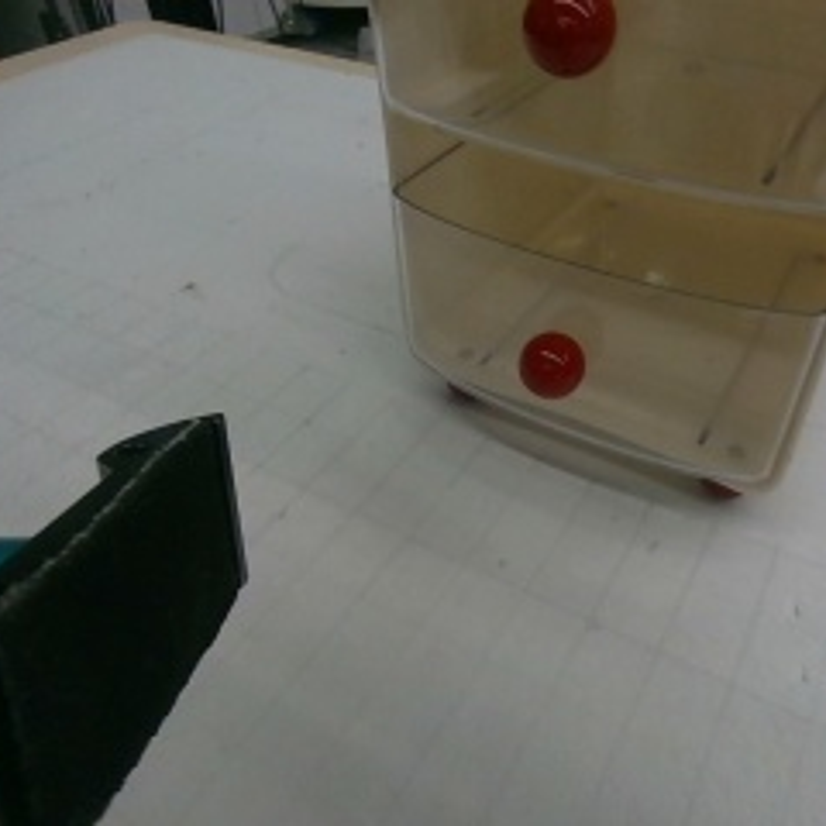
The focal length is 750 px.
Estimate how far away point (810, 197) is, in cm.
15.3
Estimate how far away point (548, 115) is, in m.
0.17
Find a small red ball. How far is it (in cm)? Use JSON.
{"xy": [579, 49], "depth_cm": 15.4}
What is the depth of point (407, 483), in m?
0.23
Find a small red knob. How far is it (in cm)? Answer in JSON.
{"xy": [552, 366], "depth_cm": 18.9}
